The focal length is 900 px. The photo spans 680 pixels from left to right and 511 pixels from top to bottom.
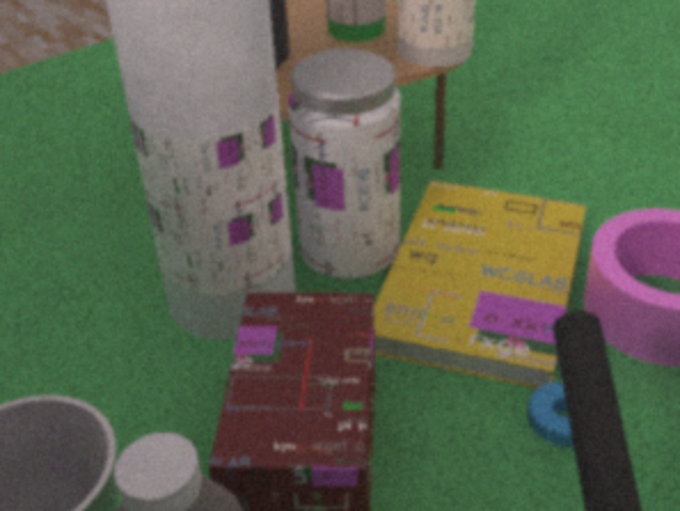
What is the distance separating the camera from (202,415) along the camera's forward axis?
1.809ft

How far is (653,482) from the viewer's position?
1.634 ft

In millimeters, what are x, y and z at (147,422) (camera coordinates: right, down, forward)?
(-115, 99, 549)

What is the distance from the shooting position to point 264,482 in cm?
44.1

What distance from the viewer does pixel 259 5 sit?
1.578 feet

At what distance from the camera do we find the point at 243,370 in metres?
0.484

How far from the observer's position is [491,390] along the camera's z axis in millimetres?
556

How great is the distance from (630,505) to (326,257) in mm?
327

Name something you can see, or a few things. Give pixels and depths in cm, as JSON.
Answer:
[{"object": "box", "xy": [301, 422], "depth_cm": 45.4}]

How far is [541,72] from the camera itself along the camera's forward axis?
87.5cm

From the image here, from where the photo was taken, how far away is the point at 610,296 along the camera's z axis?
0.563 meters

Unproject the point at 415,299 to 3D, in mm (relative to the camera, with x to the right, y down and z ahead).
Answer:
(51, 28, 597)
